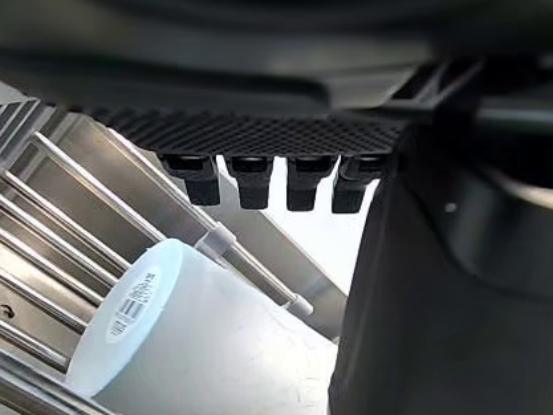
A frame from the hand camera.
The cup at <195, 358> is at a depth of 5.0 inches.
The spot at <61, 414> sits 2.9 inches from the camera.
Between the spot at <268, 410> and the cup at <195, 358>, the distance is 1.4 inches.
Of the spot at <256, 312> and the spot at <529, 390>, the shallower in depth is the spot at <529, 390>.
